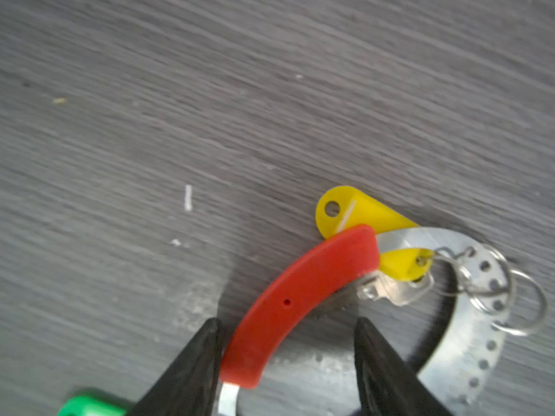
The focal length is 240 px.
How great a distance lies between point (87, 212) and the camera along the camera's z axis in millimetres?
100

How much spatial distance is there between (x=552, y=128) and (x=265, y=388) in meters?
0.154

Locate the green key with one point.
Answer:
(93, 407)

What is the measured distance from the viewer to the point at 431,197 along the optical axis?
93 millimetres

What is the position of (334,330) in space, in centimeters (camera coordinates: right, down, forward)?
(2.4, 4.8, 10.1)

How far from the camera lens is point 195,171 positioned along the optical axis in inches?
3.77

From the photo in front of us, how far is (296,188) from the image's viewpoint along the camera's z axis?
0.095m

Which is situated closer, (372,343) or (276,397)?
(372,343)

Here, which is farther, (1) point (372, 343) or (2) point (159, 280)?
(2) point (159, 280)

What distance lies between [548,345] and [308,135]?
5.16 inches

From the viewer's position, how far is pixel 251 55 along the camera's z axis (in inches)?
3.53

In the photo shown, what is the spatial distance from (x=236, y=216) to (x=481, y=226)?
0.326 feet

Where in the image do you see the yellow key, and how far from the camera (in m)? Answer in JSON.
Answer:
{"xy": [351, 209], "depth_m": 0.092}

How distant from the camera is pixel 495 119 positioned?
0.088 meters

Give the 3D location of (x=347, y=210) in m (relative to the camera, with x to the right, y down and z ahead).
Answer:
(0.028, 0.001, 0.092)

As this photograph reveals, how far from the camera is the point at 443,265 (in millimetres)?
95

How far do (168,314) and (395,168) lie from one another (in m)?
0.110

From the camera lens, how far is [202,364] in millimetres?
78
